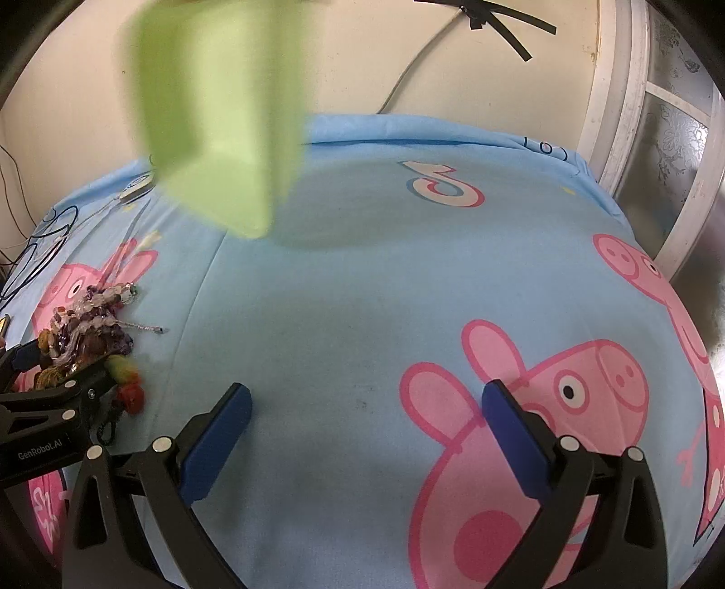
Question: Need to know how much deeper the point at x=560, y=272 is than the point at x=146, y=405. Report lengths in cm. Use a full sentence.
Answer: Along the optical axis, the point at x=560, y=272 is offset behind the point at x=146, y=405 by 6.2 cm.

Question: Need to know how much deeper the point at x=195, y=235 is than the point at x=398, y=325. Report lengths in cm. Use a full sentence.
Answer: Along the optical axis, the point at x=195, y=235 is offset behind the point at x=398, y=325 by 5.7 cm.

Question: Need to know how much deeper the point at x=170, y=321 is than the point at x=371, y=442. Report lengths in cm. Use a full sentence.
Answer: Along the optical axis, the point at x=170, y=321 is offset behind the point at x=371, y=442 by 3.7 cm.

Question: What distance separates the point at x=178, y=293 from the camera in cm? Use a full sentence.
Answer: Measured from the camera, the point at x=178, y=293 is 15.4 cm away.

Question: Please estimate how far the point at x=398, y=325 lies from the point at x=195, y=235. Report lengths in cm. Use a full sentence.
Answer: distance from the point at x=398, y=325 to the point at x=195, y=235 is roughly 18.2 cm

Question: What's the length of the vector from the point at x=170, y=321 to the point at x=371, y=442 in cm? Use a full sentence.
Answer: The segment joining the point at x=170, y=321 and the point at x=371, y=442 has a length of 13.3 cm.

